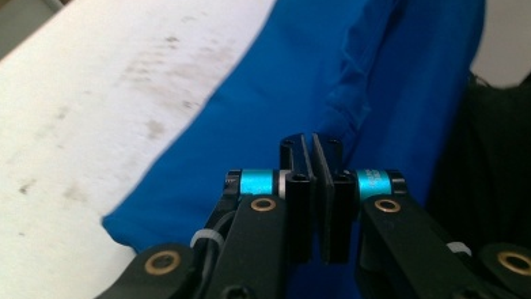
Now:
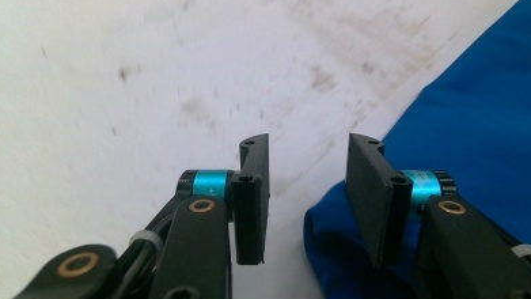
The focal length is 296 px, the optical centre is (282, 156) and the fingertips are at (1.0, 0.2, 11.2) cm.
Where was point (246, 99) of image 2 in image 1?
[105, 170]
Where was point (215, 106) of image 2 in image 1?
[85, 185]
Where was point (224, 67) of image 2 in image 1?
[89, 151]
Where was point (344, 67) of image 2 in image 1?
[171, 112]
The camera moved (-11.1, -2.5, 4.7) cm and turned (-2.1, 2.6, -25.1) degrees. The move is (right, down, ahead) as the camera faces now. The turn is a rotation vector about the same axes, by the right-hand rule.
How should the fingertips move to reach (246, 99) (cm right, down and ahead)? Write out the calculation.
In image 1: (105, 170)
Lens distortion: small
With the camera's turn undone = (105, 170) rotated by (2.1, -2.6, 25.1) degrees = (100, 78)
Shift in x = 100 - 246 = -146 px
Pixels from centre = 100 - 282 = -182 px
Depth = (focal length * move right - pixels from centre * move ahead) / shift = (296 * (-11.1) - (-182) * 4.7) / (-146) = (-3285.6 - (-855.4)) / (-146) = -2430.2 / (-146) = 16.6 cm
Right of the camera = (x - centre x) * depth / focal length = (246 - 282) * 16.6 / 296 = -2.0 cm
Down from the camera = (y - centre y) * depth / focal length = (99 - 156) * 16.6 / 296 = -3.2 cm
From the fingertips = (right, down, depth) - fingertips = (-2.0, -3.2, 16.6) - (1.0, 0.2, 11.2) = (-3.0, -3.4, 5.4) cm
Between the fingers? no
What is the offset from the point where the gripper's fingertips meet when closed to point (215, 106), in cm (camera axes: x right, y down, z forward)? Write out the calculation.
In image 1: (85, 185)
Lens distortion: small
With the camera's turn undone = (85, 185) rotated by (2.1, -2.6, 25.1) degrees = (74, 83)
Shift in x = 74 - 215 = -141 px
Pixels from centre = 74 - 282 = -208 px
Depth = (focal length * move right - pixels from centre * move ahead) / shift = (296 * (-11.1) - (-208) * 4.7) / (-141) = (-3285.6 - (-977.6)) / (-141) = -2308 / (-141) = 16.4 cm
Right of the camera = (x - centre x) * depth / focal length = (215 - 282) * 16.4 / 296 = -3.7 cm
Down from the camera = (y - centre y) * depth / focal length = (106 - 156) * 16.4 / 296 = -2.8 cm
From the fingertips = (right, down, depth) - fingertips = (-3.7, -2.8, 16.4) - (1.0, 0.2, 11.2) = (-4.7, -3.0, 5.2) cm
Between the fingers? no
